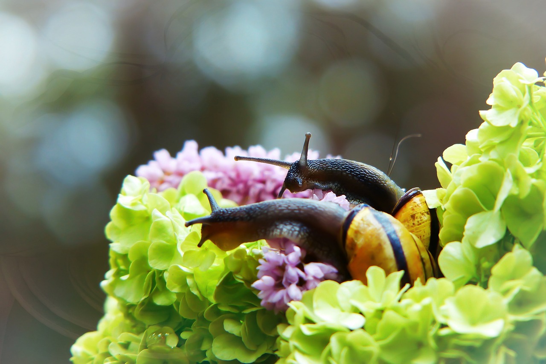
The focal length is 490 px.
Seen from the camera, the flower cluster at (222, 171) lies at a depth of 0.12 metres.
